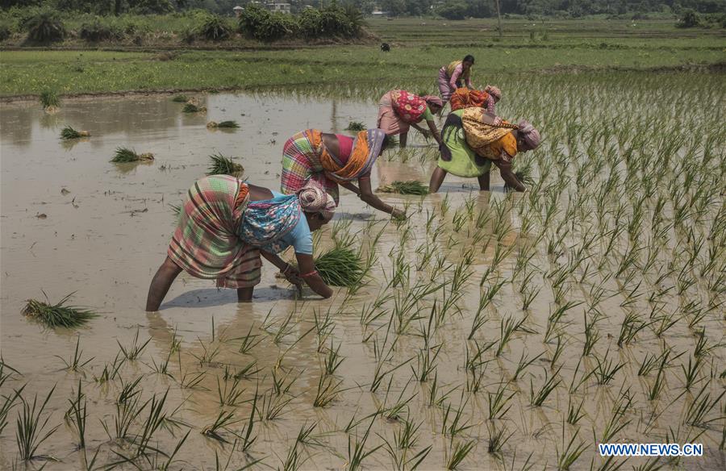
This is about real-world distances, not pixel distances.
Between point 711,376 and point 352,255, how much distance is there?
89.0 inches

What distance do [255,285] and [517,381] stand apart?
1.70 meters

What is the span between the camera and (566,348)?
402 centimetres

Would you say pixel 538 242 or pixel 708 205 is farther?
pixel 708 205

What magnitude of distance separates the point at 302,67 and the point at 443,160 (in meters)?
13.7

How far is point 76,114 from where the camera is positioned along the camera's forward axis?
1267 cm

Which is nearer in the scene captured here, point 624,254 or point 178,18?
point 624,254

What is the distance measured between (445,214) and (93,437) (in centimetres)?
423

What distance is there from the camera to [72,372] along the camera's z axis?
11.7ft

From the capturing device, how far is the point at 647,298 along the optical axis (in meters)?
4.74

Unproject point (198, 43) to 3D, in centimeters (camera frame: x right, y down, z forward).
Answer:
(-591, -689, 2820)

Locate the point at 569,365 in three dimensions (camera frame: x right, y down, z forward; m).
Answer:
(1.00, 0.63, 3.82)

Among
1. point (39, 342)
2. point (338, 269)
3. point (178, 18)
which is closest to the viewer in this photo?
point (39, 342)

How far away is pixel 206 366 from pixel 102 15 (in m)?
35.6

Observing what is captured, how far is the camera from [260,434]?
3068mm

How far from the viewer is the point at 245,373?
359cm

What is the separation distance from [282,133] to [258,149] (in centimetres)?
131

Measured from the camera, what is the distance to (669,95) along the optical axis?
49.2ft

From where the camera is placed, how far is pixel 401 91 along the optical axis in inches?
322

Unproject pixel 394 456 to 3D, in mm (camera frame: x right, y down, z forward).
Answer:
(118, 818, 2904)

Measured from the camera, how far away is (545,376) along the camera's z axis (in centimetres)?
365

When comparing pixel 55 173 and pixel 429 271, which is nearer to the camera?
pixel 429 271

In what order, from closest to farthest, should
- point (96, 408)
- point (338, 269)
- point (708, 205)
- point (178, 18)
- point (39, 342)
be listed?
1. point (96, 408)
2. point (39, 342)
3. point (338, 269)
4. point (708, 205)
5. point (178, 18)
